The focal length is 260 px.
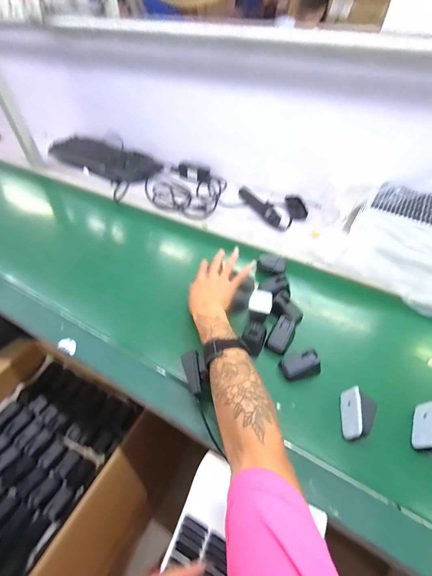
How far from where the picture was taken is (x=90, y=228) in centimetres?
125.7

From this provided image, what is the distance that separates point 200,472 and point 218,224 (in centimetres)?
60.0

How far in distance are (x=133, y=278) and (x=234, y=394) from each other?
0.992 meters

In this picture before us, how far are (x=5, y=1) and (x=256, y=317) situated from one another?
1.106m

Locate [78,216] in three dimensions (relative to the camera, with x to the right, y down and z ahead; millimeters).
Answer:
(-616, -320, 1187)

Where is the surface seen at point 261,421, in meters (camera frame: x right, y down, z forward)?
(0.049, 0.145, 0.286)

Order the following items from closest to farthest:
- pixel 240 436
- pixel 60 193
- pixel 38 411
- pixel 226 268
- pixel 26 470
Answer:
pixel 240 436, pixel 226 268, pixel 26 470, pixel 38 411, pixel 60 193

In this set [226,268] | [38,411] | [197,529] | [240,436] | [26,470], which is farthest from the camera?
[38,411]

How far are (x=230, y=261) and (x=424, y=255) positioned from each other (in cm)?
43.0

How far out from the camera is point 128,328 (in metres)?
1.154

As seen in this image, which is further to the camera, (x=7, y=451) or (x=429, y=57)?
(x=7, y=451)

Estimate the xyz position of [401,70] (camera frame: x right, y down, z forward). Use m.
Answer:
(0.440, -0.516, 0.625)

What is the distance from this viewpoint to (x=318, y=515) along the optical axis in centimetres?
33.5

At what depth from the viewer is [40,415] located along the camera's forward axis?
0.739 m

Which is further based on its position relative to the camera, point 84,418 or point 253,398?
point 84,418

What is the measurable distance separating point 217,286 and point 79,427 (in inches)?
23.53

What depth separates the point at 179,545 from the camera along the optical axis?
1.128 feet

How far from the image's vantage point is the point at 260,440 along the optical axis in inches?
10.76

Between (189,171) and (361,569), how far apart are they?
1306mm

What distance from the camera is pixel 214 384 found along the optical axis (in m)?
0.356

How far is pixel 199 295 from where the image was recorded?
50.3 cm

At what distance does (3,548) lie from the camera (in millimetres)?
578

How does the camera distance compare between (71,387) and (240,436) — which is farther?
(71,387)
